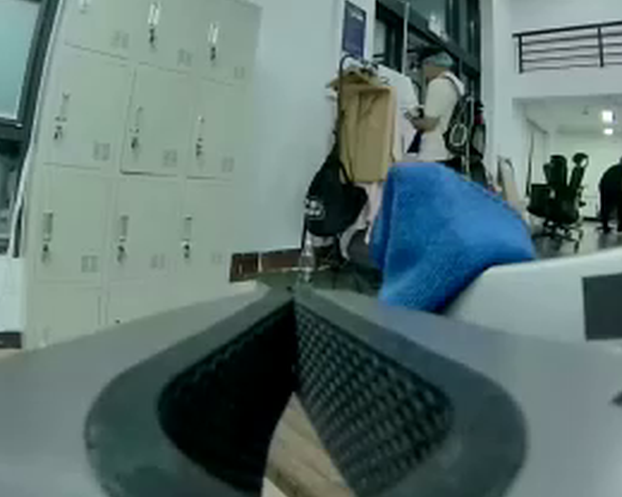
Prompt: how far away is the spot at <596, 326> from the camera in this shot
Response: 3.9 inches, roughly.

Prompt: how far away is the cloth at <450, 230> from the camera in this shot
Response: 4.9 inches, roughly.

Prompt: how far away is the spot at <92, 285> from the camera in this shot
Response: 55.1 inches, roughly.

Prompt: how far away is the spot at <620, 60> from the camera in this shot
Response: 191.8 inches, roughly.

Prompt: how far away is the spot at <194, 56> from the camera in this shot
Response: 54.4 inches, roughly.

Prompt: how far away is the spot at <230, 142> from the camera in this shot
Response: 65.0 inches, roughly.

